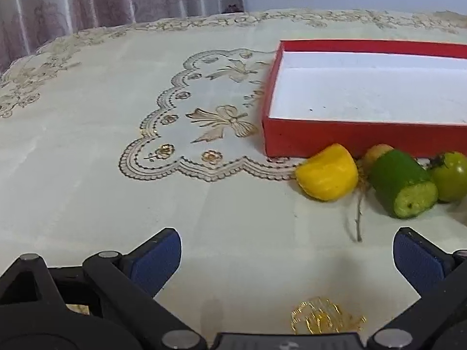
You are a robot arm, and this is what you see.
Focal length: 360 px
Q1. To make the centring error on the shallow red cardboard tray seen at x=418, y=98 worse, should the camera be rotated left or right?
A1. left

Q2. Which edge of the photo, right or left, is the cut green fruit seen at x=405, y=190 nearer to?
A2. right

